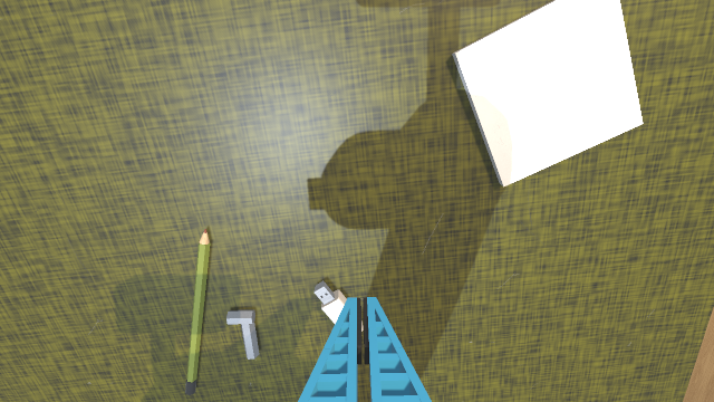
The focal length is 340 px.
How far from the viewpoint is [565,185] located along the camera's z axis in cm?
20.5

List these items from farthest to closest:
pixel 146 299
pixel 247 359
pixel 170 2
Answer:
pixel 247 359 → pixel 146 299 → pixel 170 2

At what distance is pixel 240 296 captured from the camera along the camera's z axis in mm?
228

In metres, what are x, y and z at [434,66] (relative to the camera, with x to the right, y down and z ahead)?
(0.041, -0.071, 0.179)

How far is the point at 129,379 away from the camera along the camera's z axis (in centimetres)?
25.3

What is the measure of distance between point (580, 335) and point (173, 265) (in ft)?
0.94

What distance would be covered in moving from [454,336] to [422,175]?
0.410 feet

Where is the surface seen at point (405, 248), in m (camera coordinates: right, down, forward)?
(0.031, 0.030, 0.218)

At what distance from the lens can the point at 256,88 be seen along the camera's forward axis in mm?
181

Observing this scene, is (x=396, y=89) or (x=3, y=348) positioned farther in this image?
(x=3, y=348)

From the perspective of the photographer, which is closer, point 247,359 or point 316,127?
point 316,127

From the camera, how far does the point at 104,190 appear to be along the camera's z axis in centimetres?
19.9

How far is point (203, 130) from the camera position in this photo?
0.617ft

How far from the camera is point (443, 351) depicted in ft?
0.82

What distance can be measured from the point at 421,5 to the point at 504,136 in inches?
3.20

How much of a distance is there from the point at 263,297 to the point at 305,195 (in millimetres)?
79

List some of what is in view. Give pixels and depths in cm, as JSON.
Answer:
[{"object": "tile", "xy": [550, 85], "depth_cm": 17.8}, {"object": "plug", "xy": [330, 300], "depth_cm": 22.0}, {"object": "hex key", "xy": [248, 329], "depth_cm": 22.8}, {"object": "pencil", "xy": [198, 312], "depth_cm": 22.4}]

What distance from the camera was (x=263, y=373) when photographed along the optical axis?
0.832 feet
